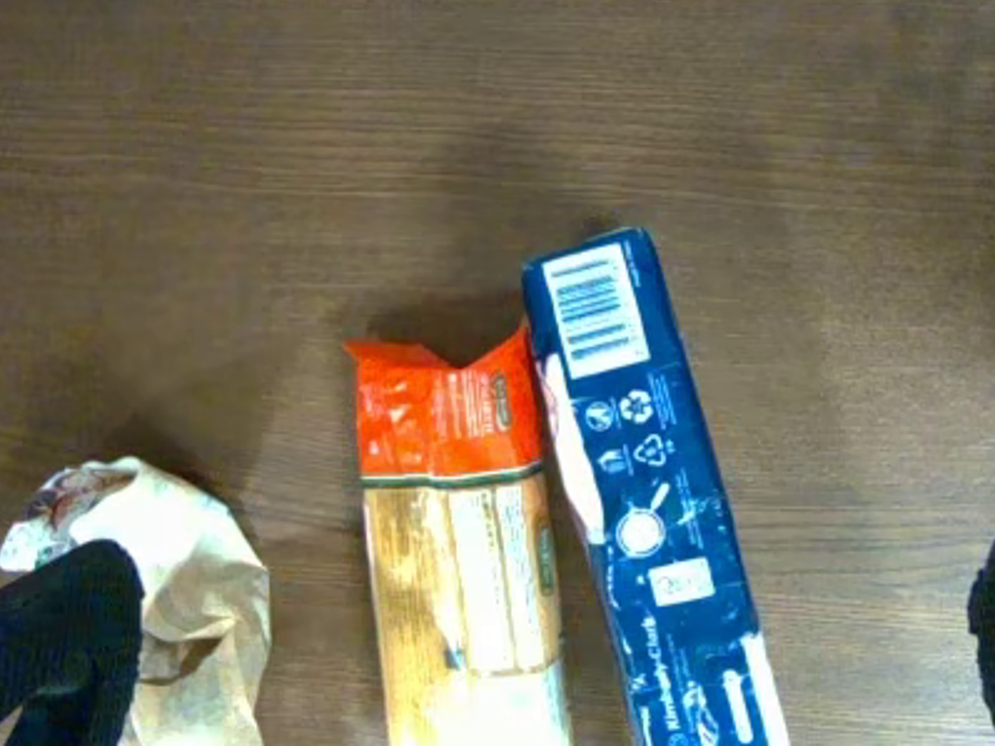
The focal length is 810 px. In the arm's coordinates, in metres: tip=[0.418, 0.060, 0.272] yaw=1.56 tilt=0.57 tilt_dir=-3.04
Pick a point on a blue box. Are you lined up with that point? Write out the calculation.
Blue box: pixel (634, 450)
Spot straight below the gripper: (620, 449)
Error right in the picture ≈ 0.005 m
Error up in the picture ≈ 0.000 m
Picture right, in the arm's axes = (cos(yaw), sin(yaw)) = (cos(1.56), sin(1.56)) = (0.011, 1.000)
Picture up, in the arm's axes = (-sin(yaw), cos(yaw)) = (-1.000, 0.011)
Move = error right × picture right + error up × picture up = 0.005 × (0.011, 1.000) + 0.000 × (-1.000, 0.011) = (0.000, 0.005) m
Target = tip + move = (0.418, 0.060) + (0.000, 0.005) = (0.418, 0.065) m
Length of the move = √(0.000² + 0.005²) = 0.005 m
Lined up (within 0.02 m)? 0.005 < 0.02, so yes
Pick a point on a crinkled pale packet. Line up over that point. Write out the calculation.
Crinkled pale packet: pixel (113, 500)
Spot straight below the gripper: (620, 449)
Error right in the picture ≈ -0.206 m
Error up in the picture ≈ -0.024 m
Picture right, in the arm's axes = (cos(yaw), sin(yaw)) = (cos(1.56), sin(1.56)) = (0.011, 1.000)
Picture up, in the arm's axes = (-sin(yaw), cos(yaw)) = (-1.000, 0.011)
Move = error right × picture right + error up × picture up = -0.206 × (0.011, 1.000) + (-0.024) × (-1.000, 0.011) = (0.022, -0.206) m
Target = tip + move = (0.418, 0.060) + (0.022, -0.206) = (0.440, -0.146) m
Length of the move = √(0.022² + (-0.206)²) = 0.207 m
Lined up to begin with (within 0.02 m)? 0.207 ≥ 0.02, so no
